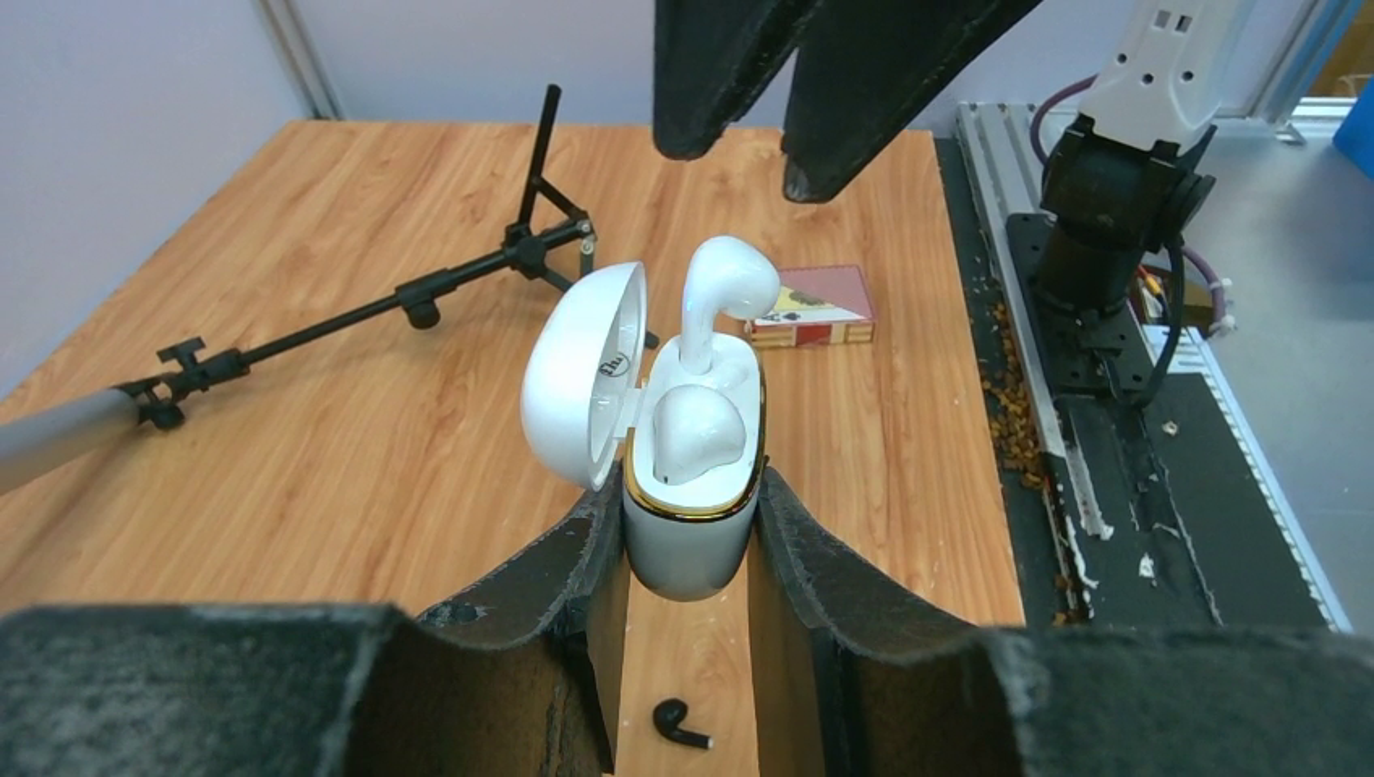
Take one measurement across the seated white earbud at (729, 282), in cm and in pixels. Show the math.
True span ≈ 2.1 cm
Edge pixels: (680, 331), (760, 253)
Span in the image = √((760 - 680)² + (331 - 253)²) = 112 px
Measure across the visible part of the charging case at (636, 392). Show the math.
True span ≈ 4.9 cm
Edge pixels: (561, 301), (749, 528)
Span in the image = √((749 - 561)² + (528 - 301)²) = 295 px
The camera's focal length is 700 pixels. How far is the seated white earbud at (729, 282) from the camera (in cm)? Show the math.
Depth = focal length · true span / span in the image = 700 · 2.1 / 112 = 13.1 cm
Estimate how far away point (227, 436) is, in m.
0.480
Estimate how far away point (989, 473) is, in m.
0.432
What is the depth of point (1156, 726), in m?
0.032
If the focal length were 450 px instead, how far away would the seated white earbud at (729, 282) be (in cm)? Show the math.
Depth = focal length · true span / span in the image = 450 · 2.1 / 112 = 8.4 cm
